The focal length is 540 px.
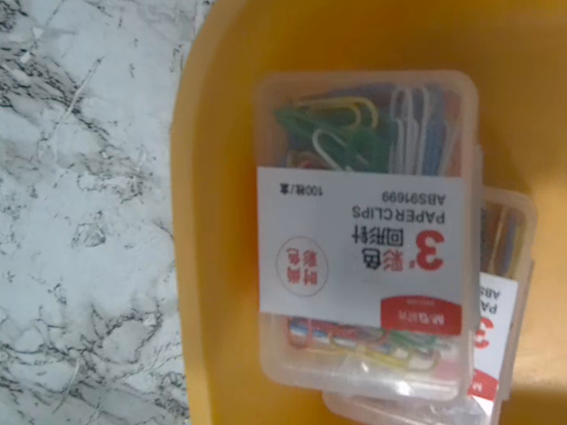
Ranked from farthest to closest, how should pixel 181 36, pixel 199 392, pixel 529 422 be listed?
pixel 181 36 → pixel 529 422 → pixel 199 392

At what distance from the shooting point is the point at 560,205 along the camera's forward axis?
0.140 m

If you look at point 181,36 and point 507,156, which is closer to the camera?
point 507,156

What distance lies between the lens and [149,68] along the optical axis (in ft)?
0.620

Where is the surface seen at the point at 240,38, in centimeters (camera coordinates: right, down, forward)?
(-0.8, -3.4, 11.4)

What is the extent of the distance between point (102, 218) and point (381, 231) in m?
0.129

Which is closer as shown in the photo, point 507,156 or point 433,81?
point 433,81

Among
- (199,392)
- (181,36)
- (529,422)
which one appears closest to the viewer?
(199,392)

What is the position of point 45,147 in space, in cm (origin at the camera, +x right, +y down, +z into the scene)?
(-8.2, -2.3, 21.5)

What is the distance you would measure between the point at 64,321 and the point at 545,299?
17.6 cm

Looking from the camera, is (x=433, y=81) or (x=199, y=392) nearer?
(x=433, y=81)

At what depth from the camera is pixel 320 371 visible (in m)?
0.130

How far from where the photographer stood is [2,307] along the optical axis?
0.242 meters

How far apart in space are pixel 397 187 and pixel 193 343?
5.4 centimetres

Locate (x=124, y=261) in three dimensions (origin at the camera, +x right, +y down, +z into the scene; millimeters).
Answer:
(-54, 15, 212)

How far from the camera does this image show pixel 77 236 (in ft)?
0.716

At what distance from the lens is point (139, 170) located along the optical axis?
20.0 cm

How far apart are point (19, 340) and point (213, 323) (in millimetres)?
146

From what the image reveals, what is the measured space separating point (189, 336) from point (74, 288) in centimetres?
11.4

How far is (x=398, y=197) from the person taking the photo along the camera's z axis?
111 millimetres

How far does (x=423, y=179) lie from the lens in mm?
109

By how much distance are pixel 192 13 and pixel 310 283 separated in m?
0.098

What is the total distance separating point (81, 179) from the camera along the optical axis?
0.211 meters
